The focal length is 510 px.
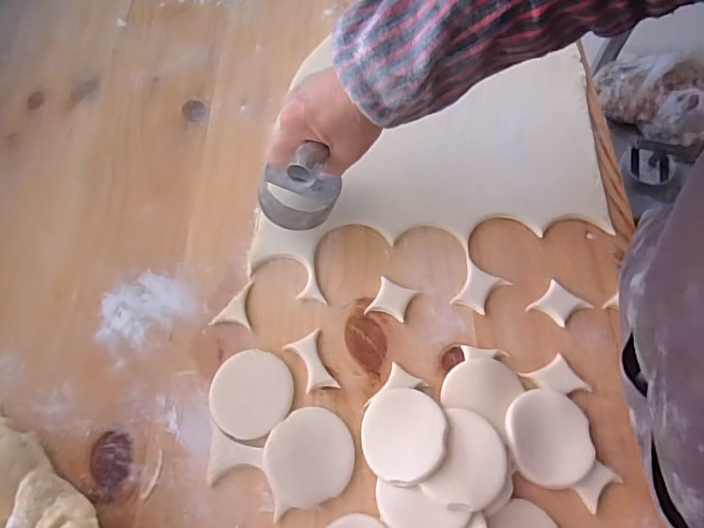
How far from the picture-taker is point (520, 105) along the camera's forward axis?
54.9 cm

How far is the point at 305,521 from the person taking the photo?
0.431 meters

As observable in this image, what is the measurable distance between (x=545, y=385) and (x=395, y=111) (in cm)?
26.8

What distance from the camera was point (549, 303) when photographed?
1.568ft

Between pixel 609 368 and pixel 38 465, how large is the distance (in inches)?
19.06

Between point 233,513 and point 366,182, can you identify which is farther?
point 366,182

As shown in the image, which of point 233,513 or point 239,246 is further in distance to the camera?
point 239,246

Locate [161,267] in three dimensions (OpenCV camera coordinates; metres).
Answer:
(-0.187, 0.000, 0.513)

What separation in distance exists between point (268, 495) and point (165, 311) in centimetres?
18.7

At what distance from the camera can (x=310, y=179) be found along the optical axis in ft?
1.310

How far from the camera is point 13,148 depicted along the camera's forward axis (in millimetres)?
572

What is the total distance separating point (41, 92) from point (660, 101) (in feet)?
4.038

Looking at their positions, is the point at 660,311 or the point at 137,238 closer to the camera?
the point at 660,311

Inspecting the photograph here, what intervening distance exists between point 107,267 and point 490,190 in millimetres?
396

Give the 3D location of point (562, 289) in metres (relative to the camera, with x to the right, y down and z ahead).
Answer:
(0.197, 0.020, 0.481)

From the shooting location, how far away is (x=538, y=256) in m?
0.503

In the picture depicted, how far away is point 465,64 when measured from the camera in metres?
0.346

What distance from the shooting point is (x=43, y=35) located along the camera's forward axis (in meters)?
0.628

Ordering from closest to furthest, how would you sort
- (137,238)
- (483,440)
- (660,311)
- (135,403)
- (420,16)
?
(660,311) → (420,16) → (483,440) → (135,403) → (137,238)

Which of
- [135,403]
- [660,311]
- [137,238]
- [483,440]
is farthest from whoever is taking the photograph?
[137,238]

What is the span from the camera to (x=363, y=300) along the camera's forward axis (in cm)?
49.5

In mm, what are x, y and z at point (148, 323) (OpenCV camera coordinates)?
(-190, 51, 495)

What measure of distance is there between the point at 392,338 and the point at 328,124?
20.7 centimetres
